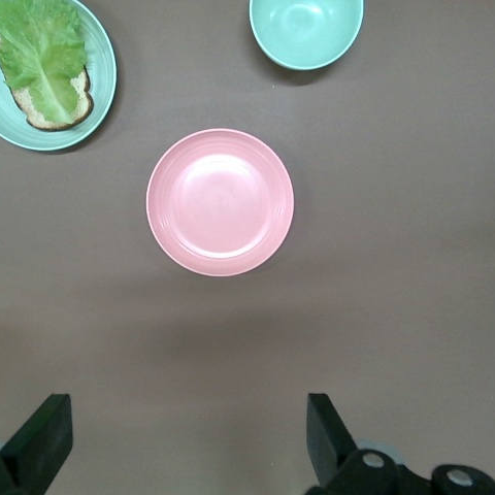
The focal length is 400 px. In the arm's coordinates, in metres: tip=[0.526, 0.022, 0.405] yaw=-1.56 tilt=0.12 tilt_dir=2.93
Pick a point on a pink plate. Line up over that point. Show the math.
Pink plate: pixel (220, 190)
Going straight down, the gripper lands at: (215, 238)
Error right in the picture ≈ 0.008 m
Error up in the picture ≈ 0.067 m
Picture right, in the arm's axes = (cos(yaw), sin(yaw)) = (cos(-1.56), sin(-1.56)) = (0.011, -1.000)
Picture up, in the arm's axes = (-sin(yaw), cos(yaw)) = (1.000, 0.011)
Move = error right * picture right + error up * picture up = 0.008 * (0.011, -1.000) + 0.067 * (1.000, 0.011) = (0.067, -0.007) m
Target = tip + move = (0.526, 0.022) + (0.067, -0.007) = (0.593, 0.015) m
Length of the move = sqrt(0.067^2 + (-0.007)^2) = 0.067 m
Already lined up (within 0.02 m)? 0.067 >= 0.02, so no
